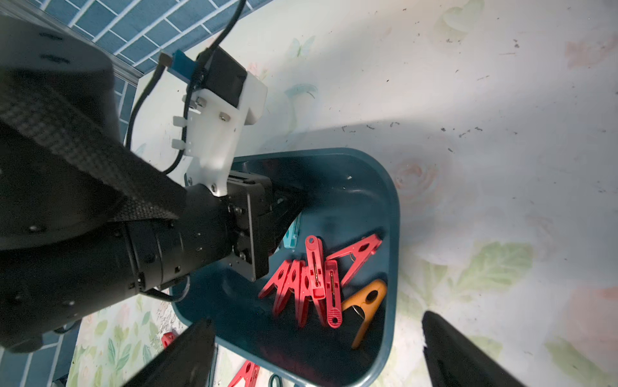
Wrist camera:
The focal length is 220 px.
from the fingertips, is the red clothespin at pixel [361, 250] under 53 mm away
Answer: no
Which side of the fingers is the red peg at pixel [331, 273] on, and how far over in mm? A rough figure will do.
Answer: 18 mm to the right
Report the distance the orange clothespin at pixel [368, 299] lies ahead of the fingertips along the gripper's heading. I need it in mm. A rough figure will do.
Answer: around 75 mm
